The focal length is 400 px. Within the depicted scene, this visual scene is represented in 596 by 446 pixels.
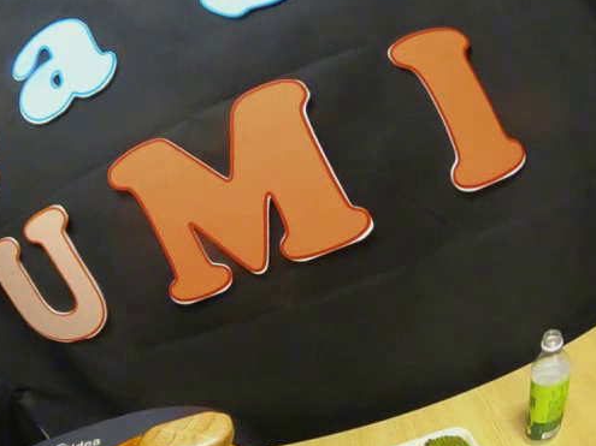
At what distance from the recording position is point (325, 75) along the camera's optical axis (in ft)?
1.99

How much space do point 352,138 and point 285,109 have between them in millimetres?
118

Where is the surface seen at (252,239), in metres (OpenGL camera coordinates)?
(-0.075, -0.032, -0.633)

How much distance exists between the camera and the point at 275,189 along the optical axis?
0.62 metres

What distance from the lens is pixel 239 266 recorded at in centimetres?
64.3

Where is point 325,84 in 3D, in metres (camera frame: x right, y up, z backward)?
(0.060, 0.257, -0.608)

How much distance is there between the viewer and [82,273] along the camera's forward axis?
65.2 cm

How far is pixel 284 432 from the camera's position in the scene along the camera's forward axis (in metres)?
0.69

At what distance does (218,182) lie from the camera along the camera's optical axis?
62.1 centimetres

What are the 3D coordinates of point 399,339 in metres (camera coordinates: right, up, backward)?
(0.194, -0.226, -0.657)

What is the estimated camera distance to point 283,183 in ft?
2.04

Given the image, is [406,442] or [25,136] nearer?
[406,442]

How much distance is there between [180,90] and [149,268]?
365 millimetres

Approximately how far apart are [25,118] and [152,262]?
1.427 feet

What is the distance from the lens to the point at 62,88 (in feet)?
1.99

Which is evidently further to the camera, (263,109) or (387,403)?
(387,403)

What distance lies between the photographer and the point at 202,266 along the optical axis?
0.64m

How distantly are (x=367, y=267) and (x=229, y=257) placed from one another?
23.5 cm

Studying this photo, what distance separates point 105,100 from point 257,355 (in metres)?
0.60

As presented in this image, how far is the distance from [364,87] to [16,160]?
2.245 ft

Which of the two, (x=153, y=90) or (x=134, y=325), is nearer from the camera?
(x=153, y=90)
